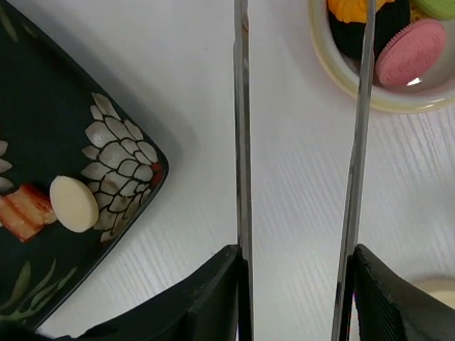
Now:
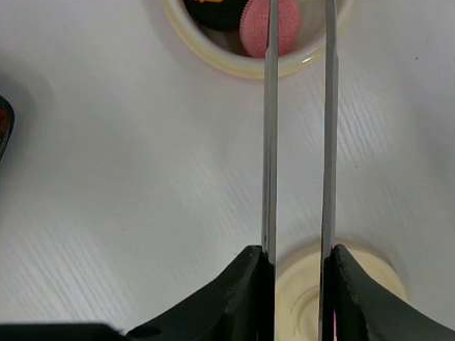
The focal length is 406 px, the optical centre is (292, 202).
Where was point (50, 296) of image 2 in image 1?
hidden
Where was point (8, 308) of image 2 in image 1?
hidden
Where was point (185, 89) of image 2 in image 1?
[312, 114]
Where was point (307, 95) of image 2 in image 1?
[436, 128]
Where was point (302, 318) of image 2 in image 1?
out of view
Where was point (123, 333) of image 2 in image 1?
on the gripper
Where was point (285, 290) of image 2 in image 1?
hidden
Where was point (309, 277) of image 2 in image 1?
hidden
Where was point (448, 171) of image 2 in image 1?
out of view
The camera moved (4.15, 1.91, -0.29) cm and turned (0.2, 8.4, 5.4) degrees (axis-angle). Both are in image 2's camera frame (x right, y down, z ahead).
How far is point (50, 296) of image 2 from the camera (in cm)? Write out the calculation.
Match in image 1: hidden, so can't triangulate
Depth ~ 28.9 cm
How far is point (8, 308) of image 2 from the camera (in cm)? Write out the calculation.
Match in image 1: hidden, so can't triangulate
Depth ~ 28.6 cm
